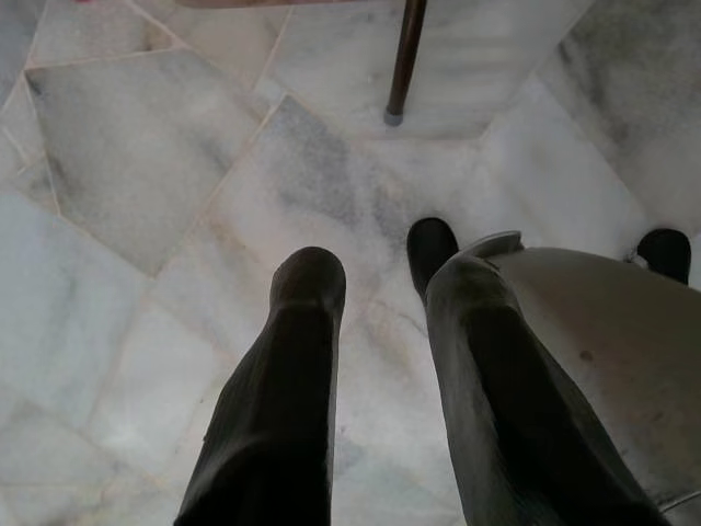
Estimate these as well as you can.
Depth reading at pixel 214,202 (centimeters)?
63.9 cm
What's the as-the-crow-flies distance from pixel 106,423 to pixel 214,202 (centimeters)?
39.5 cm
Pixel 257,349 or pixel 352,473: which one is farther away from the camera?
Pixel 352,473
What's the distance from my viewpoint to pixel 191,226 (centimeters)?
64.6 cm
